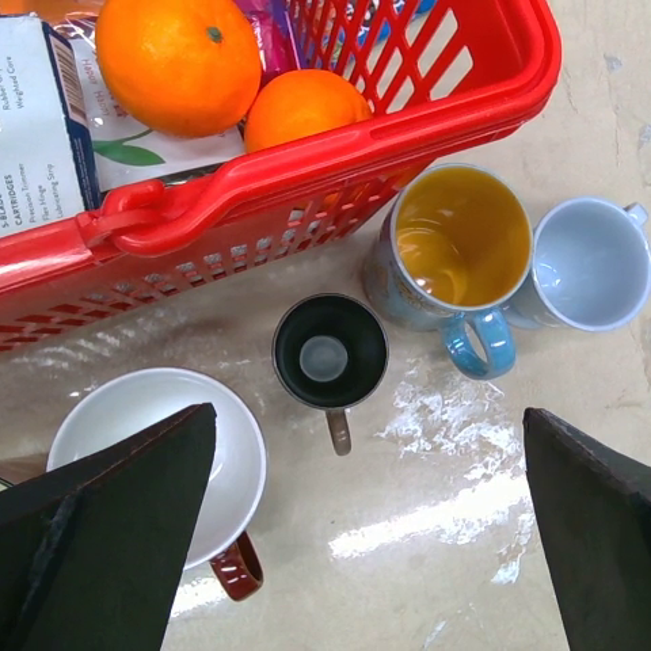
In the photo, is the red handle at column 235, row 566 right or left of the red basket at column 513, row 46?
Left.
Toward which side of the frame must the red basket at column 513, row 46 be moved to get to the white bowl at column 139, row 399? Say left or right.
Left.
To land on the white bowl at column 139, row 399, should the red basket at column 513, row 46 move up or down on screen?
Down.
Seen from the camera, does the red basket at column 513, row 46 appear closer or farther than the red handle?
Closer.
Image-space vertical direction needed to move the white bowl at column 139, row 399 onto the red handle: up or down?
Down.
Seen from the camera, does the white bowl at column 139, row 399 appear farther or closer than the red basket at column 513, row 46?
Farther.
